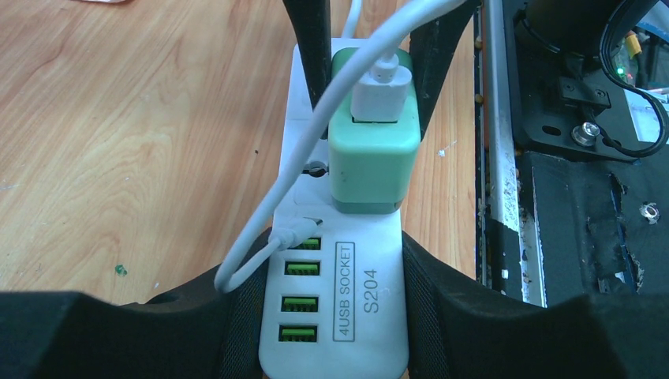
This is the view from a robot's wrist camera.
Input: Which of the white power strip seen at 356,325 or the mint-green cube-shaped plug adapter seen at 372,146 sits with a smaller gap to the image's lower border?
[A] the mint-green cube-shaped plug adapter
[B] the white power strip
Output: B
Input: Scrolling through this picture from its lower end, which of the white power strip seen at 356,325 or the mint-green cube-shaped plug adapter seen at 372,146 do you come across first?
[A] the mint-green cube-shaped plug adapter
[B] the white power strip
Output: B
